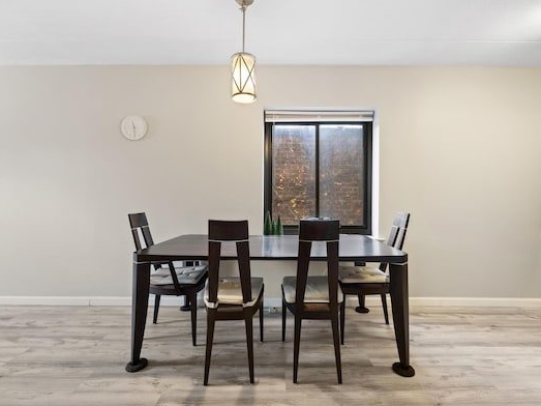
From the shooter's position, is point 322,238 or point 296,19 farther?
point 296,19

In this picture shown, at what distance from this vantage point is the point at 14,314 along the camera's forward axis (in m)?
2.98

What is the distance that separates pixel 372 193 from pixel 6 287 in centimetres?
403

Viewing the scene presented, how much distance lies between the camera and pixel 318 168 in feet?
11.3

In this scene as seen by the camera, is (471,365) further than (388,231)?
No

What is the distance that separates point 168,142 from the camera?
321cm

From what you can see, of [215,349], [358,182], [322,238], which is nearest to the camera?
[322,238]

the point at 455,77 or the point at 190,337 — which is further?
the point at 455,77

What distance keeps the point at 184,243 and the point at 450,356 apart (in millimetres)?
2103

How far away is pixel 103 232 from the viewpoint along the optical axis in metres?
3.23

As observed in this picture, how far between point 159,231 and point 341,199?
2.02 meters

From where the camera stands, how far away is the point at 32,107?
3233mm

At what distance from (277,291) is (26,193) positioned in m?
2.83

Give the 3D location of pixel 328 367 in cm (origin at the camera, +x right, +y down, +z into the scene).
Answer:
(39, 109, 203)

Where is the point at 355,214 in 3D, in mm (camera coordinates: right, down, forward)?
(976, 133, 3465)

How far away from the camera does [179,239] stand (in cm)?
262

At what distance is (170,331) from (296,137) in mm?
2330

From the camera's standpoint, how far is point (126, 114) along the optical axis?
10.6 feet

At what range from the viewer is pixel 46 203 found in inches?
128

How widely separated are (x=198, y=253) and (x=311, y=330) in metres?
1.27

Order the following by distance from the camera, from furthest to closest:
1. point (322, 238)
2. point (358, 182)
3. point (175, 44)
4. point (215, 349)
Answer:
point (358, 182) → point (175, 44) → point (215, 349) → point (322, 238)

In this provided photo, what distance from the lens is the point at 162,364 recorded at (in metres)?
2.09

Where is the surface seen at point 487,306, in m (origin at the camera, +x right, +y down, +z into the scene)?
(2.24, 1.06, 3.11)
